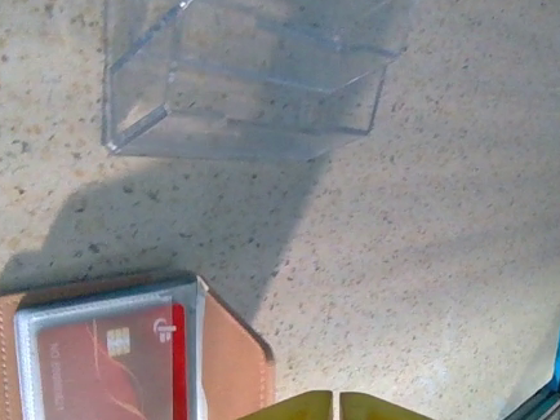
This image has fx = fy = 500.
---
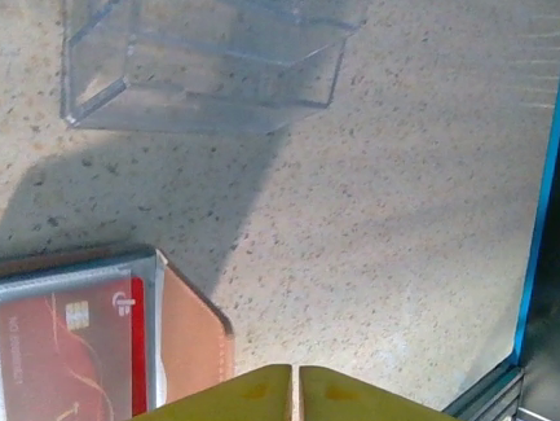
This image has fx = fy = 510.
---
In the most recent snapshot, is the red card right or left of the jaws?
left

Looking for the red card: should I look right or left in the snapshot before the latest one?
left

